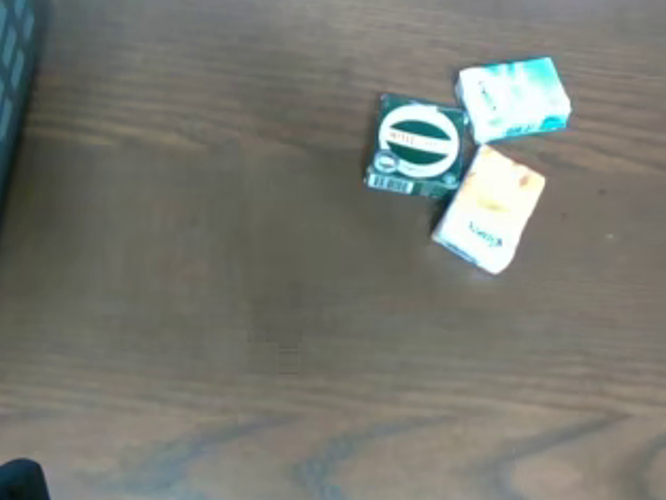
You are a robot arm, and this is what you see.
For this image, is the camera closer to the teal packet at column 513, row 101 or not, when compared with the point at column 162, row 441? No
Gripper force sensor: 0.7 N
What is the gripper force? The gripper force is 0.7 N.
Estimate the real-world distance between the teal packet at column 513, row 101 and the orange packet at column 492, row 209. About 8.7cm
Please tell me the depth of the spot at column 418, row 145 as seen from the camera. About 47.5cm
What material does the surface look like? Wood
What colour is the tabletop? The tabletop is brown.
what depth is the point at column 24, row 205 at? About 46.6cm
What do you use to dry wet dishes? A dish towel
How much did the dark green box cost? I can't tell its price from the photo.
